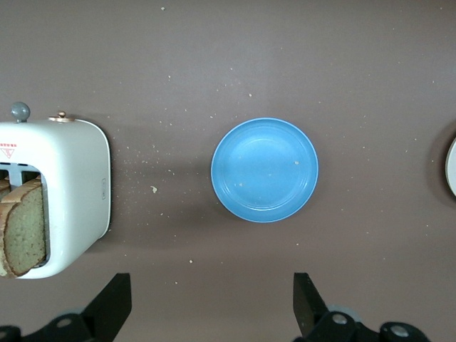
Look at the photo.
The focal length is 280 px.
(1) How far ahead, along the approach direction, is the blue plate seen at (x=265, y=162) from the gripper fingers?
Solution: roughly 14.4 inches
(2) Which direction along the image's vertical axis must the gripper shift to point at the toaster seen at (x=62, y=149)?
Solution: up
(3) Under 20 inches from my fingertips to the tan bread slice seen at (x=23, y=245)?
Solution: yes
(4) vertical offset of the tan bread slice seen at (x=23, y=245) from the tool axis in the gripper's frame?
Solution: 1.6 inches down
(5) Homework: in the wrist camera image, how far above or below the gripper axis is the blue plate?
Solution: 2.1 inches up
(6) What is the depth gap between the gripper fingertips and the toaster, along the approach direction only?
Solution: roughly 8.3 inches
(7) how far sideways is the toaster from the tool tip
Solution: 8.5 inches to the left
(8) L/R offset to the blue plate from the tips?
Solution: 3.0 inches to the right
